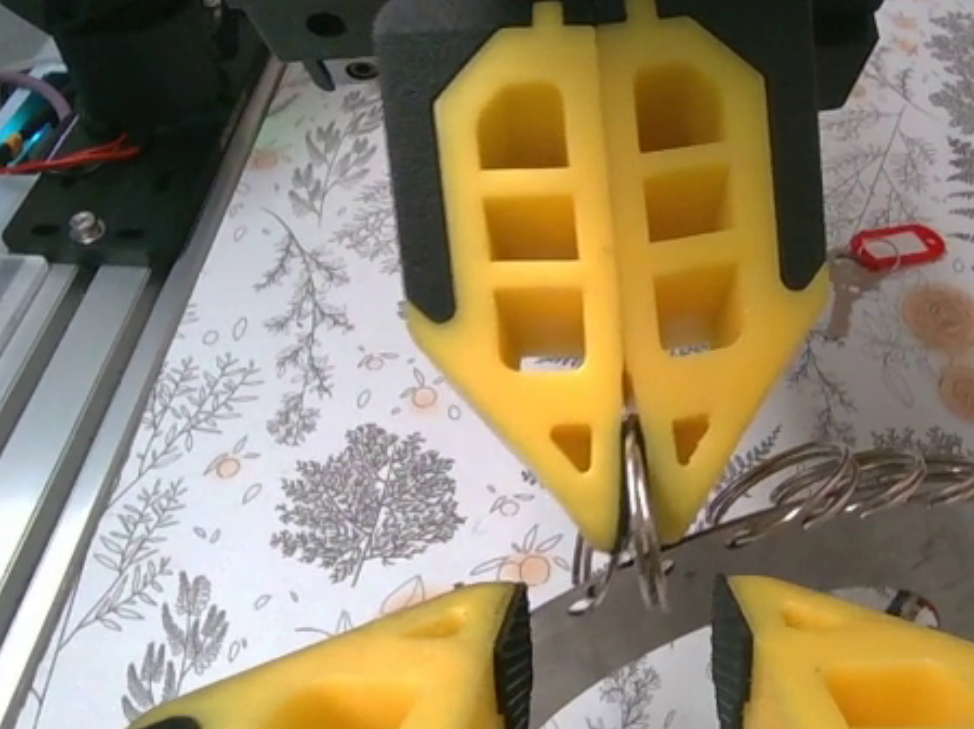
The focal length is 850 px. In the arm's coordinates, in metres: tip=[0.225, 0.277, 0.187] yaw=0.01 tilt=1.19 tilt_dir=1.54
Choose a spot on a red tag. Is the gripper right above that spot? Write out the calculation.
Red tag: at (882, 249)
Where the gripper would land: below the picture
Error right in the picture: about 0.144 m
Error up in the picture: about 0.243 m
Picture right, in the arm's axes = (cos(yaw), sin(yaw)) = (cos(0.01), sin(0.01)) = (1.000, 0.010)
Picture up, in the arm's axes = (-sin(yaw), cos(yaw)) = (-0.010, 1.000)
Move = error right * picture right + error up * picture up = 0.144 * (1.000, 0.010) + 0.243 * (-0.010, 1.000) = (0.142, 0.244) m
Target = tip + move = (0.225, 0.277) + (0.142, 0.244) = (0.367, 0.521) m
Distance to move = sqrt(0.142^2 + 0.244^2) = 0.282 m
Lined up (within 0.02 m)? 0.282 >= 0.02, so no
